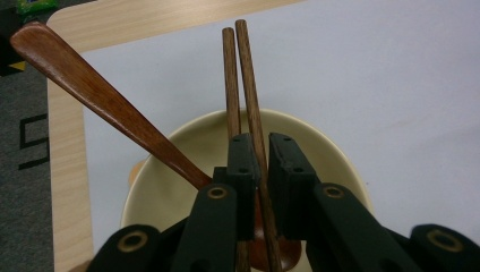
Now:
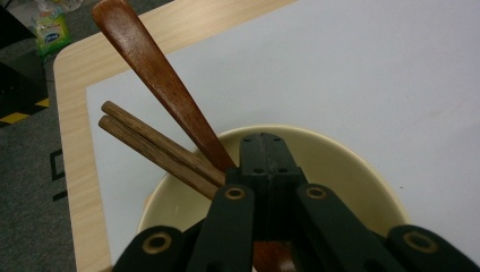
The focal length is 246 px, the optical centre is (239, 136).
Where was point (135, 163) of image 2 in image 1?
hidden
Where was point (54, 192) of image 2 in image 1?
[21, 160]
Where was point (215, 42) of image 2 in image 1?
[216, 28]
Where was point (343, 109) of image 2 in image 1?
[327, 108]
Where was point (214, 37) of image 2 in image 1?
[215, 24]
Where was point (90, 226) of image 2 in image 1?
[70, 189]
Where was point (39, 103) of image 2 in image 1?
[12, 65]
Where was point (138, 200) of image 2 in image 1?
[124, 168]
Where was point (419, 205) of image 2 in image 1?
[380, 200]
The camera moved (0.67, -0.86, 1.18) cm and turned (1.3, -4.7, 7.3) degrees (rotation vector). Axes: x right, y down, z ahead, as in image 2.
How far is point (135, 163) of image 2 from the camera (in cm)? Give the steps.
In image 1: hidden, so can't triangulate
Depth by eye ≈ 20.1 cm
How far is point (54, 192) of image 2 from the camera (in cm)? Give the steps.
In image 1: (21, 160)
Lens distortion: small
Without the rotation = (21, 160) rotated by (-1.3, 4.7, -7.3) degrees = (59, 189)
Shift in x = 59 - 54 = 5 px, too small to triangulate
Depth by eye ≈ 91.2 cm
